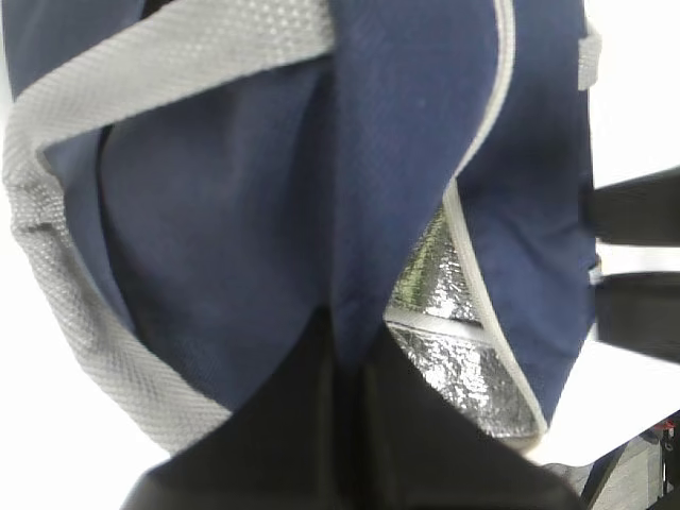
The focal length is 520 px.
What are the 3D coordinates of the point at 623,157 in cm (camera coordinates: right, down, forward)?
(18.9, -5.3, 35.1)

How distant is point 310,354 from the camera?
0.305 ft

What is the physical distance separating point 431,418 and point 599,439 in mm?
397

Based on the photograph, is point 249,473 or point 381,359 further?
point 381,359

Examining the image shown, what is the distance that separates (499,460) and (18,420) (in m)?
0.25

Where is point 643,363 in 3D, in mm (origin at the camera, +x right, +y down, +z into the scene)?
(232, 96, 403)

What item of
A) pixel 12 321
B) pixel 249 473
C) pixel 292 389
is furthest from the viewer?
pixel 12 321

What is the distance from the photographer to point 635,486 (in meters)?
1.38

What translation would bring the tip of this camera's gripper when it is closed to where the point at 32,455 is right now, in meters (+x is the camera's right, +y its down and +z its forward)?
(-0.148, 0.067, 0.128)

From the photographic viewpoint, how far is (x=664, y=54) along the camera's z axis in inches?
13.68

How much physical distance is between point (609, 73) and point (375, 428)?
0.34m

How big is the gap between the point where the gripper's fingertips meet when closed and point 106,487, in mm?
208

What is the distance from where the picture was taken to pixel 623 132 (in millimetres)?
347

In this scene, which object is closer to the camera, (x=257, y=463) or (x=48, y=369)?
(x=257, y=463)

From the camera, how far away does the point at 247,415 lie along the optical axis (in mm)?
73

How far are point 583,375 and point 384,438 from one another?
0.36 m

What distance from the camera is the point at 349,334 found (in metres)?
0.10

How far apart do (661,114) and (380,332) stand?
34.4 centimetres

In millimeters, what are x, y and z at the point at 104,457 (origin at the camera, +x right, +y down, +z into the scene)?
(-116, 109, 261)

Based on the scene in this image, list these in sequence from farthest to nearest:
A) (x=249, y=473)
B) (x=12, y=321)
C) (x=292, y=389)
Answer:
1. (x=12, y=321)
2. (x=292, y=389)
3. (x=249, y=473)

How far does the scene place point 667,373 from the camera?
1.364ft

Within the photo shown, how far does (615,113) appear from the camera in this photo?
1.121ft

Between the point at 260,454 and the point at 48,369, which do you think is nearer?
the point at 260,454

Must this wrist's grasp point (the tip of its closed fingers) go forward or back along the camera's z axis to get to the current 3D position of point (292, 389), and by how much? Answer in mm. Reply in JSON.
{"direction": "back", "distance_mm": 39}

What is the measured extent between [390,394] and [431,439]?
1.4 centimetres

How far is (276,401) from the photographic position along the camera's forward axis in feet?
0.26
